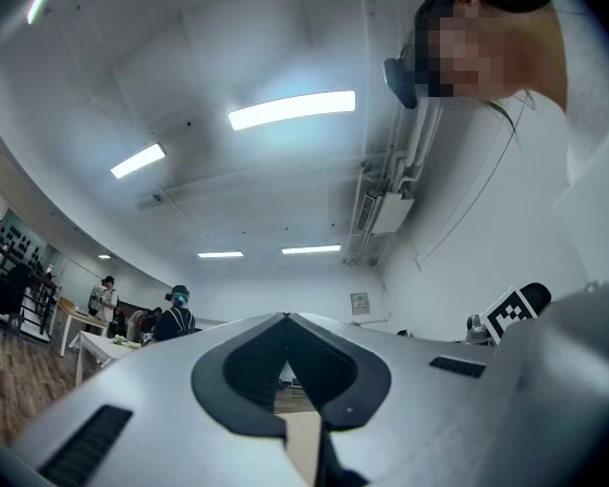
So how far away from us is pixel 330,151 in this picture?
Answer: Looking through the camera, pixel 330,151 is about 7.9 feet away.
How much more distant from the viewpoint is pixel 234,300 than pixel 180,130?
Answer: Pixel 234,300 is more remote from the camera than pixel 180,130 by 8.9 feet.
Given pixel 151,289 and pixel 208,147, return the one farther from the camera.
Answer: Comparing pixel 151,289 with pixel 208,147, the object at greater depth is pixel 151,289.
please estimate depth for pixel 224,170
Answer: The z-distance from the camera to pixel 224,170 is 8.4 feet.
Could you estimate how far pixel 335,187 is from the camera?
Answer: In camera coordinates, pixel 335,187 has a depth of 9.6 feet.
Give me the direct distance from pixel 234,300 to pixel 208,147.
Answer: The Euclidean distance from pixel 234,300 to pixel 208,147 measures 13.5 feet.
